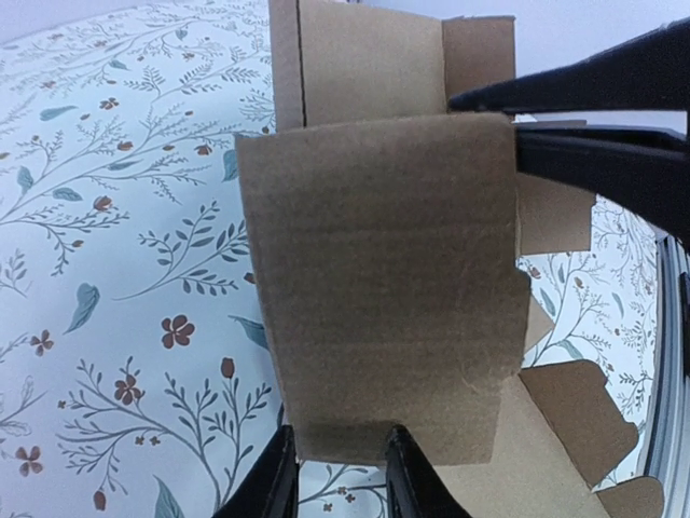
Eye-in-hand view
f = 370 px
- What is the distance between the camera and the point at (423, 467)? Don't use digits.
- Seven centimetres.
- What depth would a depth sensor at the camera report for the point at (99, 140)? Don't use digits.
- Twenty-one centimetres.
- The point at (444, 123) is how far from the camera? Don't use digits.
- Seven centimetres.
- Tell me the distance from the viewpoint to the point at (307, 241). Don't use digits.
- Eight centimetres.
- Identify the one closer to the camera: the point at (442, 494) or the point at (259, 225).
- The point at (442, 494).
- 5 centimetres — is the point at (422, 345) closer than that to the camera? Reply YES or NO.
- NO.
